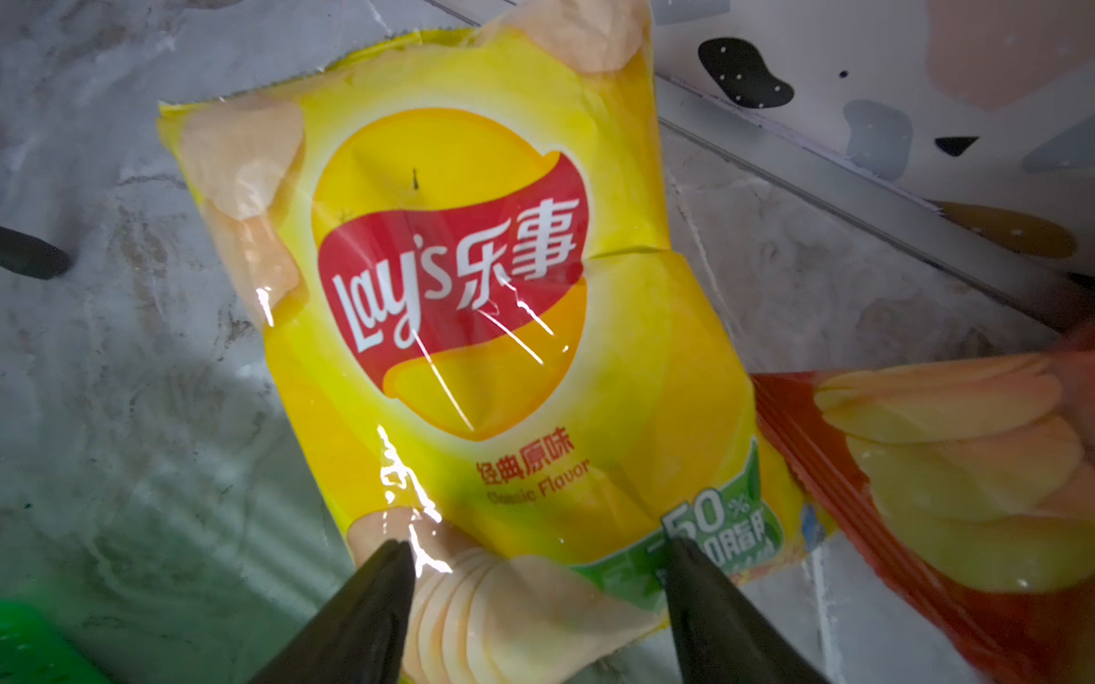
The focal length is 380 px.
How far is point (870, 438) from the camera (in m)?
0.111
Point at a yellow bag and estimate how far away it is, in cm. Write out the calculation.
Position in the image: (515, 386)
Opposite edges: (392, 40), (603, 654)
Span in the image = sqrt((603 - 392)**2 + (654 - 40)**2) = 649 px
Physical span ~ 16.0 cm
Distance from the camera = focal length * physical span / span in the image = 380 * 16.0 / 649 = 9.4 cm
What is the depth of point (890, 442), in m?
0.106
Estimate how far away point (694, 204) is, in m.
0.179
